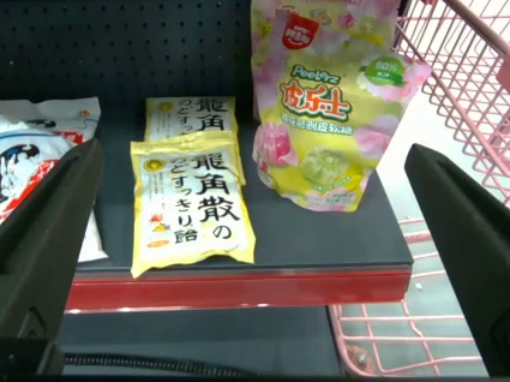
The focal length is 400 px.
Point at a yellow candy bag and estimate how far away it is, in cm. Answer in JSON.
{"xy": [192, 215], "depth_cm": 41.1}
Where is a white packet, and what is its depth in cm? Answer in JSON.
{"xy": [10, 151], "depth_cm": 41.8}
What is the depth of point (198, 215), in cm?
41.1
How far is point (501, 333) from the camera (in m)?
0.086
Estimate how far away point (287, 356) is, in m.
0.695
